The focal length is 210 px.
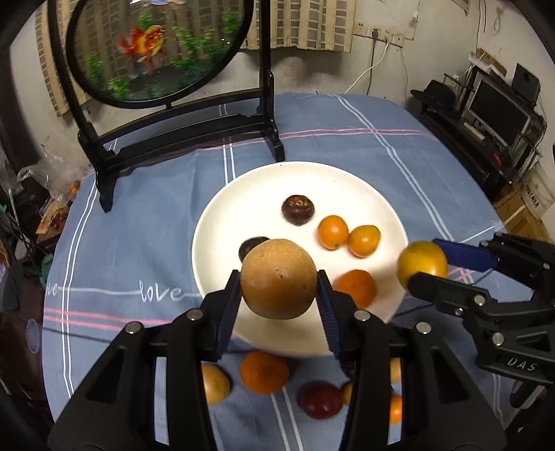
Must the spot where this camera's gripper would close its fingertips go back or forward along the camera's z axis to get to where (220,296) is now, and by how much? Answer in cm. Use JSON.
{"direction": "back", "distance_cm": 3.8}

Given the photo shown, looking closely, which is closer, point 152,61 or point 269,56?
point 152,61

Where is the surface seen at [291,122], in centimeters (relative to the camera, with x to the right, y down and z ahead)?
(3.0, -20.8, 42.2)

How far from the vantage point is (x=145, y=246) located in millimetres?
255

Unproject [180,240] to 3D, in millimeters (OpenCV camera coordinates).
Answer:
(-128, 27, 261)

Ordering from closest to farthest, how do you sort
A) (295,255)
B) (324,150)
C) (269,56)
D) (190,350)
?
(190,350)
(295,255)
(269,56)
(324,150)

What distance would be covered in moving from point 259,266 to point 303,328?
0.13 m

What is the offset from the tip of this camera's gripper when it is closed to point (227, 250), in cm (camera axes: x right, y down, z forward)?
(-5.9, 0.2, 11.7)

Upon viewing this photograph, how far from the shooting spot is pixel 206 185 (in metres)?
0.32

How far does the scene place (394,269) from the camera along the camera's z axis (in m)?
0.22

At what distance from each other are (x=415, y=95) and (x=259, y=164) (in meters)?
1.12

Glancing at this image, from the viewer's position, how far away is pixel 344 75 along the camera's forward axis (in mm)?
867

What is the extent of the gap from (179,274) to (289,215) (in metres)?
0.16

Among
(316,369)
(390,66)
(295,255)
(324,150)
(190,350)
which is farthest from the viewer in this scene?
(390,66)

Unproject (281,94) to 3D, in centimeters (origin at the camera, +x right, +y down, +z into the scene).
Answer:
(1.2, -33.4, 50.0)

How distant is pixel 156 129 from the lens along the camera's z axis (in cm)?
42.3

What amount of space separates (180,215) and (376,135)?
0.40 meters

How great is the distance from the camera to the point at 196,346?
2.45 inches

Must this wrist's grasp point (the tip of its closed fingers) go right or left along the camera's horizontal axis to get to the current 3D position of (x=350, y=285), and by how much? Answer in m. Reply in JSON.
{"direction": "right", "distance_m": 0.072}

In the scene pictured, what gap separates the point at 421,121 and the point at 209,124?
119.8 centimetres

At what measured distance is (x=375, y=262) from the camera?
0.24m

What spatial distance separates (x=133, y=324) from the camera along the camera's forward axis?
0.204 ft

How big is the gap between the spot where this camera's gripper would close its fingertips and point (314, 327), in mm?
109

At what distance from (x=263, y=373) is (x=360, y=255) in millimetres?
166

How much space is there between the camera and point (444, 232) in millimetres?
263

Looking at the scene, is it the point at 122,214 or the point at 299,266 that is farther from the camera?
the point at 122,214

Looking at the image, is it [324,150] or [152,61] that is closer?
[152,61]
